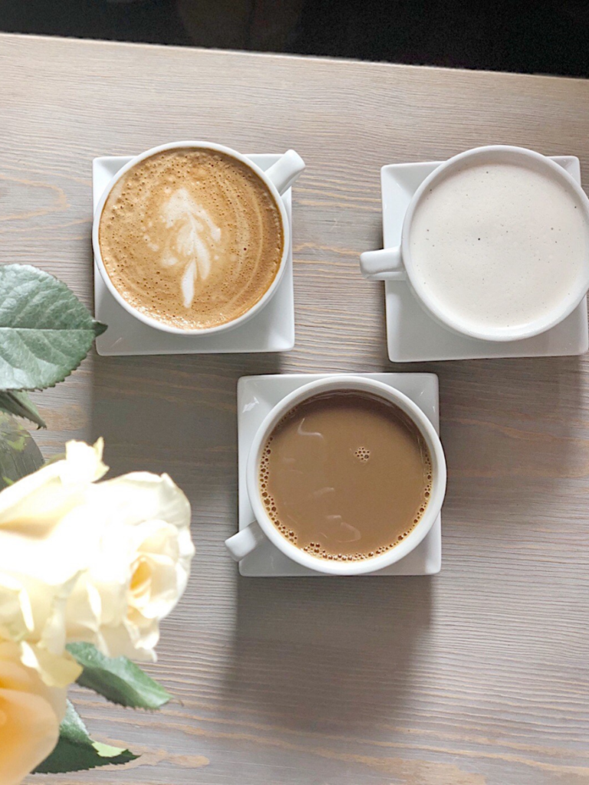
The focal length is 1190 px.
Please check if the white ceramic mug seen at (290,549)'s width goes beyond 5 centimeters. (yes/no) -> Yes.
How long would a straight line from the cream colored rose seen at (133,565) to the white ceramic mug seen at (290,549) be? (in cm) Leave out the unit. -> 24.1
how wide would u say the white square saucer seen at (247,428) is
(in cm) Leave out the unit. -> 13.1
How far from the camera would you say the white ceramic mug seen at (290,549) is? (in cm) Leave out the unit. -> 63.0
